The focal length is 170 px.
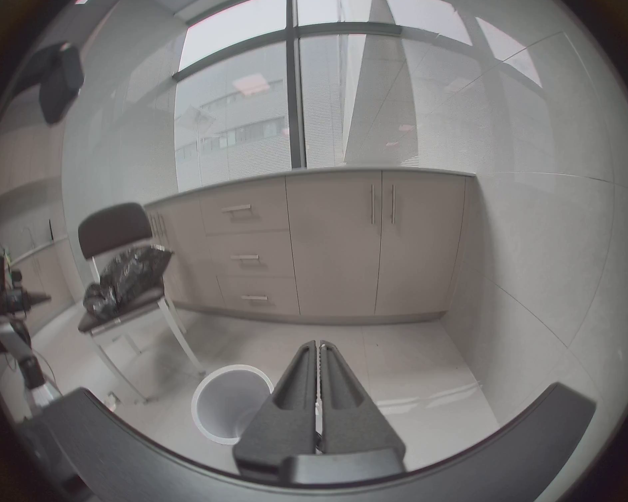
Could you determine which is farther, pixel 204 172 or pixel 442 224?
pixel 204 172

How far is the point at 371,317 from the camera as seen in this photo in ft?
2.857

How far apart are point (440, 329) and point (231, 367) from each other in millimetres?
1002

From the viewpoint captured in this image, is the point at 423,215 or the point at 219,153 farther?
the point at 219,153

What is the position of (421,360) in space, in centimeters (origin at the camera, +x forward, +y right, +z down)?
(61.8, 48.4, 49.4)

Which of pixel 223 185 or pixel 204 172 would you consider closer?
pixel 223 185

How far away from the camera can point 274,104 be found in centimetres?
92.1

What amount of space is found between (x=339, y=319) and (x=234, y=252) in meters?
0.647

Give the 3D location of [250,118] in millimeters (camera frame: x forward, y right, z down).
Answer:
(973, -436, -916)

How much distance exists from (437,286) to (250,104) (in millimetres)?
1585

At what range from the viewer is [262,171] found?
109.7cm

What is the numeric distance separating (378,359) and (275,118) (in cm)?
149.2

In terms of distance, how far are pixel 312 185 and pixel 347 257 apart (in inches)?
12.79

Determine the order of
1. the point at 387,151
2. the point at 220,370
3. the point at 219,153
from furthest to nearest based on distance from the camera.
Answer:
the point at 219,153 > the point at 387,151 > the point at 220,370

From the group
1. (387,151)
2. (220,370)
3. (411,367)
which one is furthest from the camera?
(387,151)

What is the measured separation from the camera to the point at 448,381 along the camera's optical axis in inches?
19.19

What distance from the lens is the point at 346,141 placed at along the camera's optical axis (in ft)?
3.102

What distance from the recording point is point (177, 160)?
1.155 meters

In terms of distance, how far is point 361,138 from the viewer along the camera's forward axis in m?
0.927

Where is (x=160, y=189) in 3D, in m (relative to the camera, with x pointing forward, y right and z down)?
(1.142, -1.332, -0.541)

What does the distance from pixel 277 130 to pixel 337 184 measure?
0.721 metres

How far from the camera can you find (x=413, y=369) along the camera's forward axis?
23.17 inches

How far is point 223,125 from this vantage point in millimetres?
1010
